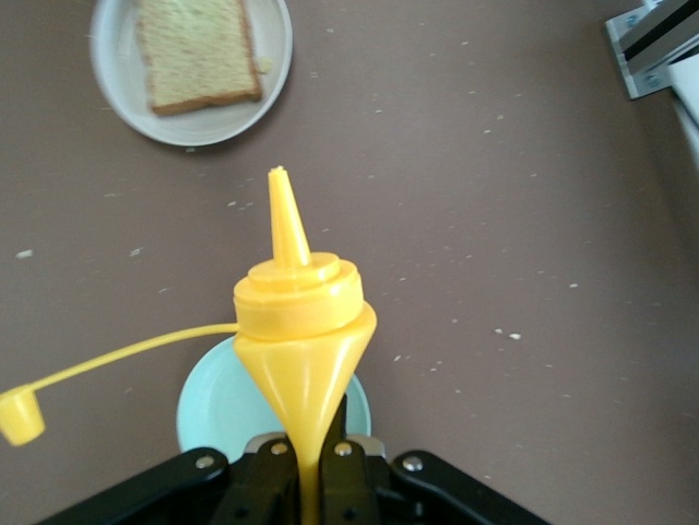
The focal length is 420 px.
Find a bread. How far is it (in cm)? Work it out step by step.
Location: (194, 43)
Edge pixels: (146, 59), (250, 41)
Apparent span = sqrt((250 - 146)^2 + (59 - 41)^2) = 106 px
Actual span ≈ 10.8 cm
Distance = focal length * actual span / apparent span = 420 * 10.8 / 106 = 42.8 cm
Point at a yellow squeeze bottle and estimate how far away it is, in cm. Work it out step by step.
Location: (307, 322)
Edge pixels: (239, 330), (356, 364)
Apparent span = sqrt((356 - 239)^2 + (364 - 330)^2) = 122 px
Actual span ≈ 3.5 cm
Distance = focal length * actual span / apparent span = 420 * 3.5 / 122 = 12.0 cm
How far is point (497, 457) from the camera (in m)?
0.437
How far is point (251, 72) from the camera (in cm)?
41.5
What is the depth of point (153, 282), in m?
0.454
